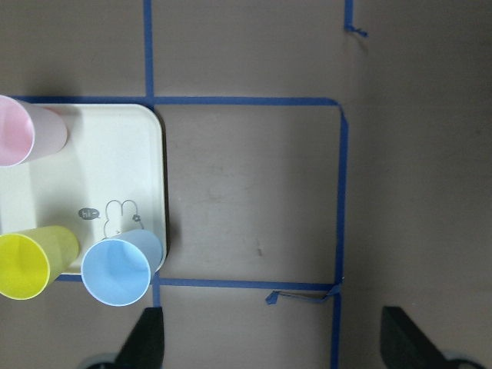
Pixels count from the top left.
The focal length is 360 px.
From the wrist camera, does the cup at x=31, y=272 show up left or right of the gripper? Reply in plain English.
=> Measured against the claw, the cup at x=31, y=272 lies left.
How far ahead along the tool axis is the cup at x=31, y=272 from the TCP? Reply in plain English.
=> The gripper's remaining advance to be level with the cup at x=31, y=272 is 26.7 centimetres.
